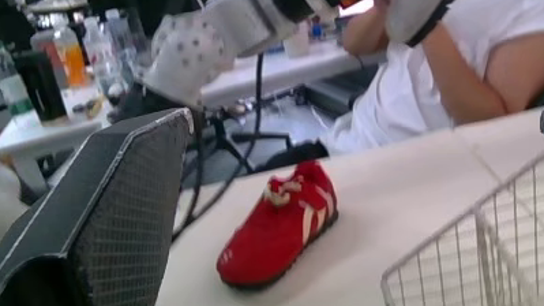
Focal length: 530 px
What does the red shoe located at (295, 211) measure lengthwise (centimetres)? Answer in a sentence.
Measured end to end, the red shoe located at (295, 211) is approximately 15.4 cm.
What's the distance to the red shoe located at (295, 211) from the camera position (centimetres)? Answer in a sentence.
The camera sees the red shoe located at (295, 211) at a depth of 54.2 cm.
